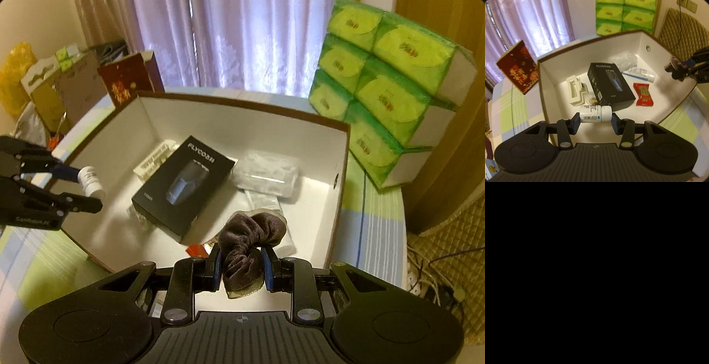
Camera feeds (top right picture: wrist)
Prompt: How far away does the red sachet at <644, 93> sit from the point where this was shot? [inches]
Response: ~10.2 inches.

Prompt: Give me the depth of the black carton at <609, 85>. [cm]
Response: ~23.8 centimetres.

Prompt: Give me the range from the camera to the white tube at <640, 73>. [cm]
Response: ~30.5 centimetres.

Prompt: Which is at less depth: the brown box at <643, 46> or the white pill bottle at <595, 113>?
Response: The white pill bottle.

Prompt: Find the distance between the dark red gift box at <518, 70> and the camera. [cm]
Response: ~24.3 centimetres.

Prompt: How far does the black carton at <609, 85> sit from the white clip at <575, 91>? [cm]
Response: ~9.7 centimetres.

